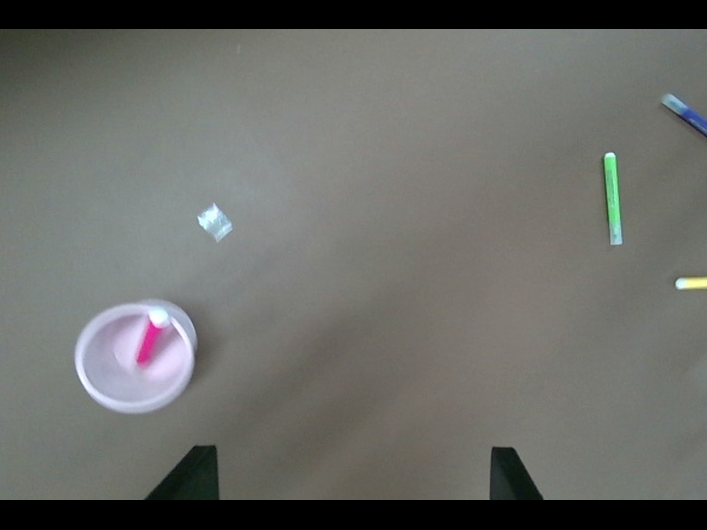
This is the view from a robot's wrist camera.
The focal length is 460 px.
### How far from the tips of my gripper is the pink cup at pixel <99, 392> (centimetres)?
32.1 cm

